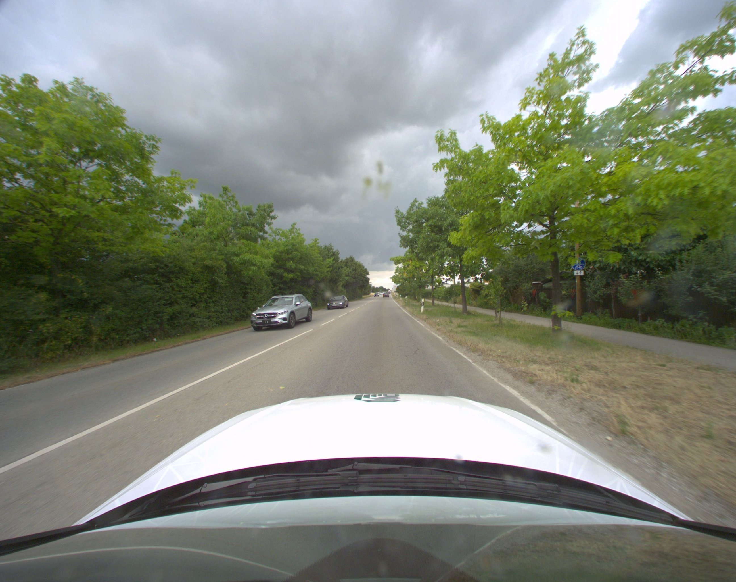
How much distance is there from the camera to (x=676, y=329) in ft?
29.1

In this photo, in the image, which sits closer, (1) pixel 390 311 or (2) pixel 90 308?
(2) pixel 90 308

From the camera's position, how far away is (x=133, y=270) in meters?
11.6

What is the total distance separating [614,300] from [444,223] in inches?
312

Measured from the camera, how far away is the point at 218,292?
1534 cm

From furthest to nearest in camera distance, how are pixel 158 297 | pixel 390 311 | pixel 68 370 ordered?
pixel 390 311, pixel 158 297, pixel 68 370

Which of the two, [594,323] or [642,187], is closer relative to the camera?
[642,187]

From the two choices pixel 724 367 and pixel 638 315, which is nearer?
pixel 724 367

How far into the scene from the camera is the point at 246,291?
63.6 ft

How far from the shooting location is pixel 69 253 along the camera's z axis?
938 cm

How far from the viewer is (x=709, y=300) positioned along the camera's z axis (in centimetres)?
782

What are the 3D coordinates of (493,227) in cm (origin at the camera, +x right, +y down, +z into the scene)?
(348, -177, 796)

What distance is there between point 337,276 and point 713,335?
1520 inches

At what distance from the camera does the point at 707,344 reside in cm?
771

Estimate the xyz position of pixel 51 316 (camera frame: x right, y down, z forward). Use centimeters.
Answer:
(-985, 82, 843)

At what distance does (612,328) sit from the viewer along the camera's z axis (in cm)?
1094

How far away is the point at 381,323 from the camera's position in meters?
12.9

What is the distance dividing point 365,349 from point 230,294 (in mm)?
12642

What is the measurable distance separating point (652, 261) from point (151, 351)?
792 inches

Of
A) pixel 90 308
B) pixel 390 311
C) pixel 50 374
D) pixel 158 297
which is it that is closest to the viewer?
pixel 50 374

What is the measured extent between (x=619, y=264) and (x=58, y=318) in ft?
67.0

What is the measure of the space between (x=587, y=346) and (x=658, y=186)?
11.8ft

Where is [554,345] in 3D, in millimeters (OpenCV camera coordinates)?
(4381, 1330, 6641)
